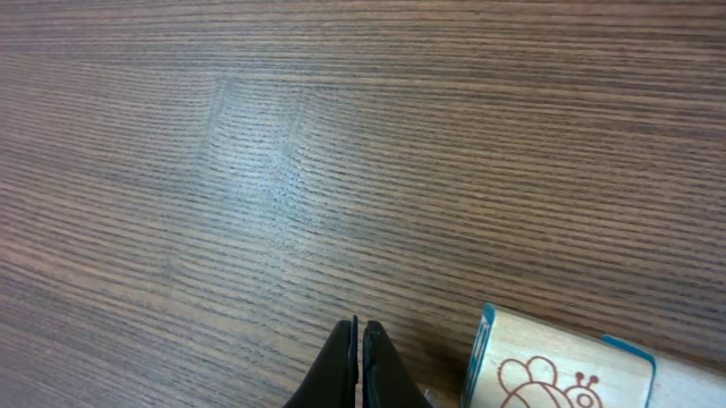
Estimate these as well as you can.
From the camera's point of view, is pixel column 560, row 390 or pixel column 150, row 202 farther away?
pixel column 150, row 202
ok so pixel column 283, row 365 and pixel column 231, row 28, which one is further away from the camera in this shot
pixel column 231, row 28
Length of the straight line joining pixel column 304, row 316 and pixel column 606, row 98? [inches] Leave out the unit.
4.5
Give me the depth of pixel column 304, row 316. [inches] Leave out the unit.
4.8
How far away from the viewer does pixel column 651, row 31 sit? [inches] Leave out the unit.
4.3
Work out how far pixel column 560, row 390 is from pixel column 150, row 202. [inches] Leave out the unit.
5.9
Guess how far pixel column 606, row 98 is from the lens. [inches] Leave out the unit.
4.3
